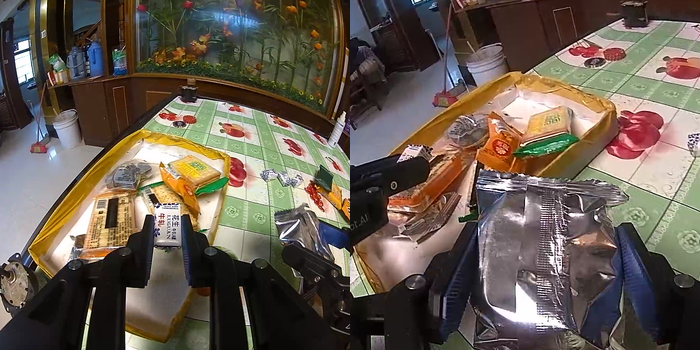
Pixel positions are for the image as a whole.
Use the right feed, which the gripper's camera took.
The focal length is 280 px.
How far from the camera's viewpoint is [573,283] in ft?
0.304

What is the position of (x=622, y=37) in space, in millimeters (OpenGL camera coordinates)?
(197, 282, -496)

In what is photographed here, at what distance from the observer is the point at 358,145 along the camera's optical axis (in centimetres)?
241.5

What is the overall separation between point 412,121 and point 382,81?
129.1cm

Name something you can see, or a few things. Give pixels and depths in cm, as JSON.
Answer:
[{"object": "tray", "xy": [595, 138], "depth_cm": 26.1}, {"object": "silver foil snack bag", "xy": [545, 265], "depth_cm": 9.7}]

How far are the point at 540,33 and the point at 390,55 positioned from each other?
3.397 meters

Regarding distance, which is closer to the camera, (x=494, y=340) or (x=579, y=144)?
(x=494, y=340)

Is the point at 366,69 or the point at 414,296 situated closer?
the point at 414,296

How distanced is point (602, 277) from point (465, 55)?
2.462 metres

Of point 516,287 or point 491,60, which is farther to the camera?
point 491,60

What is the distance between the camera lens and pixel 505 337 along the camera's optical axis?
8.6 centimetres

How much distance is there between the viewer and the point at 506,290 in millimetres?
93

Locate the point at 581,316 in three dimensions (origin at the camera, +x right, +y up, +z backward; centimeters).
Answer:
(1.8, -4.9, -8.6)

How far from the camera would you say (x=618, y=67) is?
0.403m

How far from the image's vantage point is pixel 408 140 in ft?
1.091

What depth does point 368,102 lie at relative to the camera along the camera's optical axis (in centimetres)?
298.8

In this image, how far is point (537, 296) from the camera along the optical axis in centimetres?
9.0

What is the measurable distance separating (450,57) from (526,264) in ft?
9.098
